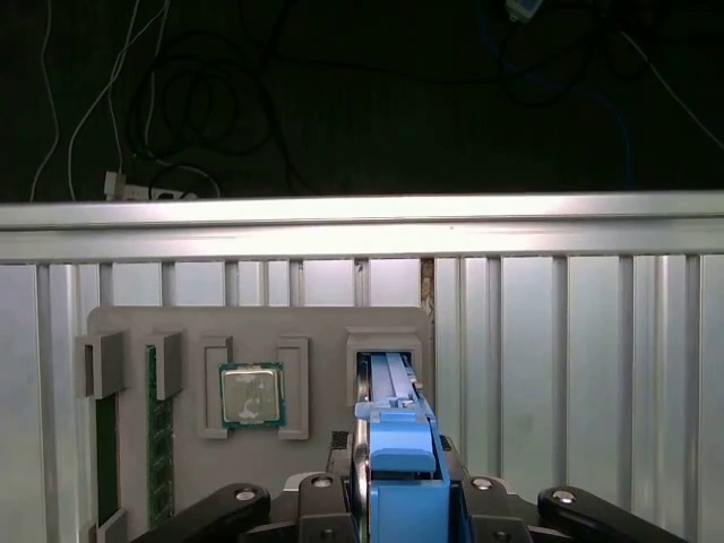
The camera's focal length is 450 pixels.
[request] Is point [542, 351] further away from the camera than point [40, 17]? Write 1 for yes and 0 for no.
[reply] 0
[request] How far away from the viewer does point [420, 416] sit? (in centimetres)
[reply] Around 13.3 cm.
[request] Point [446, 131] — depth? (in centimetres)
[reply] Around 109.4 cm.
[request] I'd like the distance from the camera to point [655, 317]. (in centimetres)
[reply] Around 27.0 cm.
[request] Report the depth value at point [386, 87]. (in centimetres)
[reply] Around 109.4 cm.
